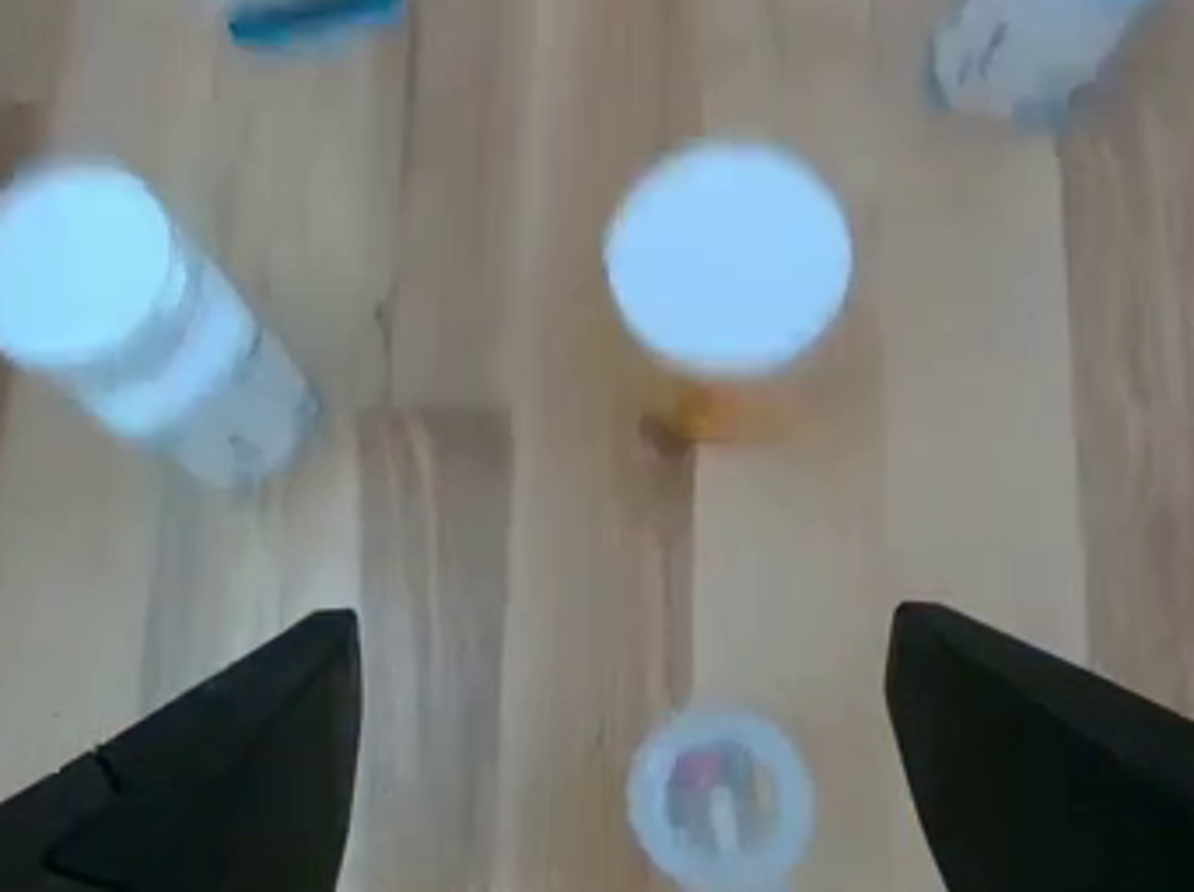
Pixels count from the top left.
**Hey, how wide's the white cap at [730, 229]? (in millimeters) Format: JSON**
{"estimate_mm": 45}

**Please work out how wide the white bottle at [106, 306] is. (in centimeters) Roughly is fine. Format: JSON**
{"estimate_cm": 4}

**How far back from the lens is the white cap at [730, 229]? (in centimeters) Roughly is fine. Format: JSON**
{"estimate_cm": 21}

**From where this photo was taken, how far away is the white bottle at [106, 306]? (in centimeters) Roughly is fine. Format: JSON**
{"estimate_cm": 20}

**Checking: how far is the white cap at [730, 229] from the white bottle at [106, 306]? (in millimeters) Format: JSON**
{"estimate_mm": 115}

